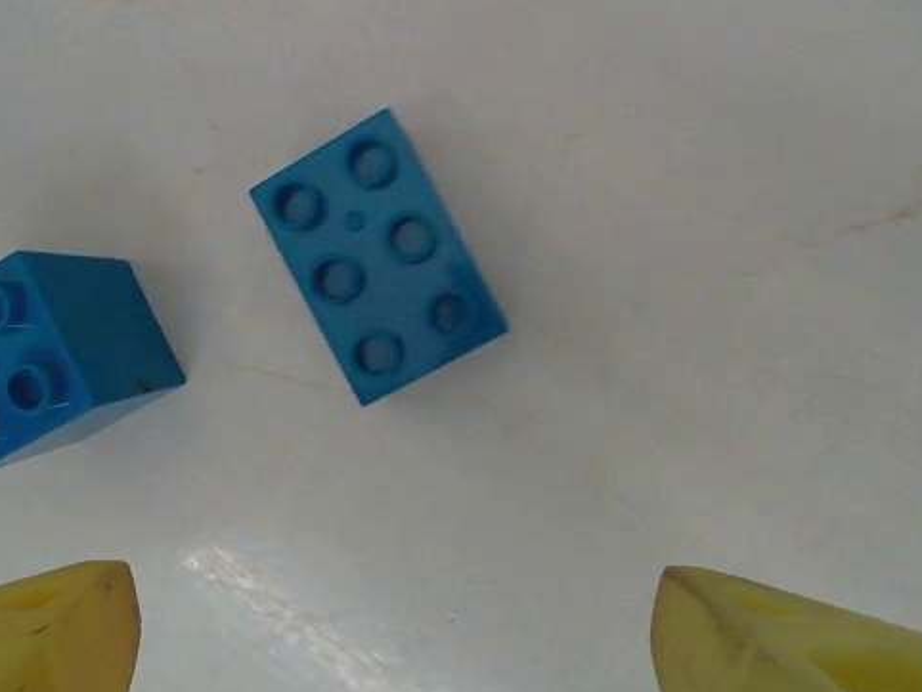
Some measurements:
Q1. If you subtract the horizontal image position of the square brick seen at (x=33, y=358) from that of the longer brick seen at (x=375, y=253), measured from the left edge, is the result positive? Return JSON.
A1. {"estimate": "yes"}

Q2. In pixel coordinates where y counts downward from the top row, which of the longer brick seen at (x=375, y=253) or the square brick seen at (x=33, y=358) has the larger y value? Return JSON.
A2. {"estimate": "the square brick"}

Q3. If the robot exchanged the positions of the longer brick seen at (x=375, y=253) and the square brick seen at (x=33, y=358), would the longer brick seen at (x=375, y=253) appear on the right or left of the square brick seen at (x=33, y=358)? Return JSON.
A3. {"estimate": "left"}

